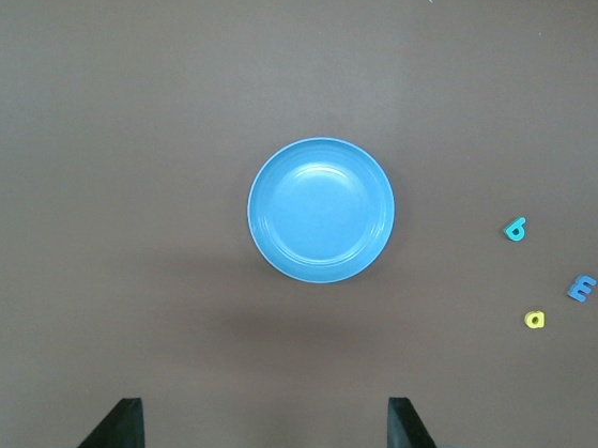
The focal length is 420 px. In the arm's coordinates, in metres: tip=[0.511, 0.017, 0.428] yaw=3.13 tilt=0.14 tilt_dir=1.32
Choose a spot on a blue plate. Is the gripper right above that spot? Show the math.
Blue plate: pixel (322, 200)
Where the gripper would land: (295, 226)
Error right in the image ≈ 0.038 m
Error up in the image ≈ 0.034 m
Image right, in the arm's axes = (cos(yaw), sin(yaw)) = (cos(3.13), sin(3.13)) = (-1.000, 0.012)
Image up, in the arm's axes = (-sin(yaw), cos(yaw)) = (-0.012, -1.000)
Move = error right · image right + error up · image up = 0.038 · (-1.000, 0.012) + 0.034 · (-0.012, -1.000) = (-0.038, -0.034) m
New position = tip + move = (0.511, 0.017) + (-0.038, -0.034) = (0.473, -0.017) m
Length of the move = √((-0.038)² + (-0.034)²) = 0.051 m
Lined up (within 0.02 m)? 0.051 ≥ 0.02, so no
